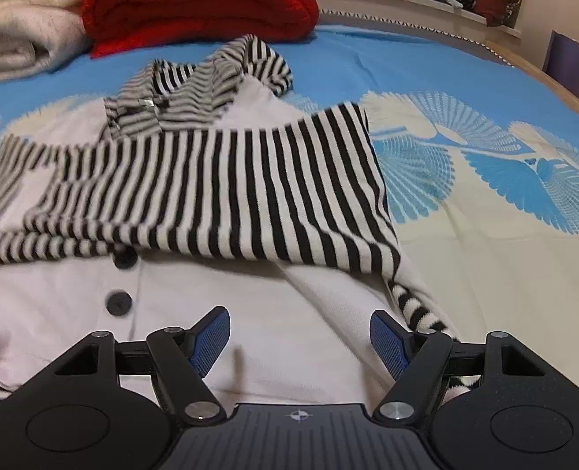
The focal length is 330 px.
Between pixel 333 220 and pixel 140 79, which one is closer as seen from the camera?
pixel 333 220

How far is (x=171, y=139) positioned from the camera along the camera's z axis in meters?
0.32

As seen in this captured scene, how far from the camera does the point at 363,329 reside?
0.20 m

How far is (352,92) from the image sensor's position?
1.593ft

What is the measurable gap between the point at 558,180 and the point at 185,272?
1.685ft

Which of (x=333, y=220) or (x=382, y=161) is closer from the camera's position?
(x=333, y=220)

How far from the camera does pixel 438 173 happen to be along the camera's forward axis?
0.34 meters

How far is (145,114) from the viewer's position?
0.37 m

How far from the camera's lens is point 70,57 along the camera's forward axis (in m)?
0.61

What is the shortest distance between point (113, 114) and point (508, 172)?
0.53 m

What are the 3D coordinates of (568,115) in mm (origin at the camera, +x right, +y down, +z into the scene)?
(767, -337, 618)

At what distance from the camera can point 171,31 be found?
2.051ft

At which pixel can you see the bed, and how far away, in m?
(502, 277), 0.245 m

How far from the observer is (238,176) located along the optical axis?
0.941ft

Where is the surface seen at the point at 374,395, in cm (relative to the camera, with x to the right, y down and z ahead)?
(5.1, 9.8, 17.9)

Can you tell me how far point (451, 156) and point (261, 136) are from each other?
0.780 feet

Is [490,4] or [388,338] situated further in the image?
[490,4]

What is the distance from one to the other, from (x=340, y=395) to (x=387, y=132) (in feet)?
1.09
